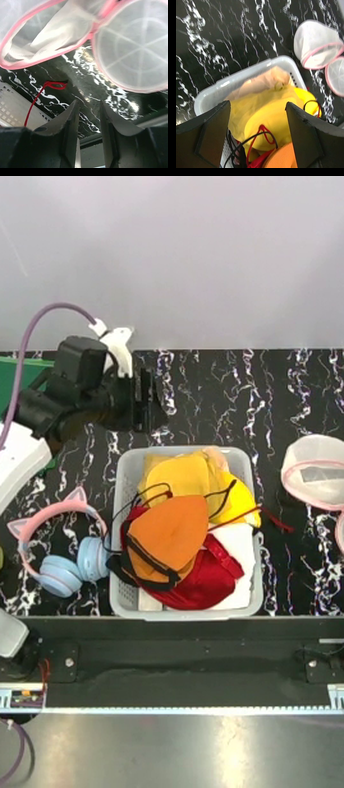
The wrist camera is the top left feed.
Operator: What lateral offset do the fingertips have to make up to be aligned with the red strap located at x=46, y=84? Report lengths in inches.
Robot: Left by 3.9 in.
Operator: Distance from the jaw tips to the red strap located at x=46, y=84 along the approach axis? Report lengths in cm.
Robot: 12.2 cm.
